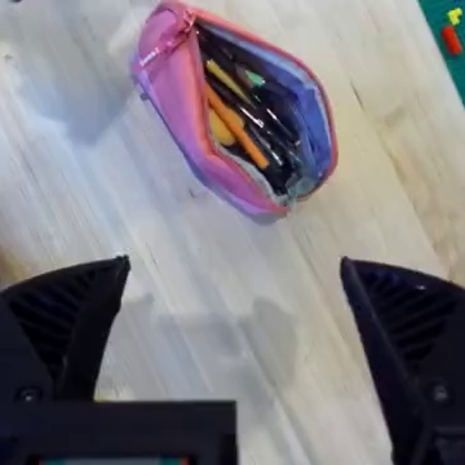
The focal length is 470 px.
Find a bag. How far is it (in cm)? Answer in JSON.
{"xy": [269, 176], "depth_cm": 44.6}
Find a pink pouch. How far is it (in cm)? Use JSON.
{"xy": [168, 72], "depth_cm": 41.1}
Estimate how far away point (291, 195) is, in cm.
44.5
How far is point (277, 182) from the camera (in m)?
0.448
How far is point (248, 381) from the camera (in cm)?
46.9
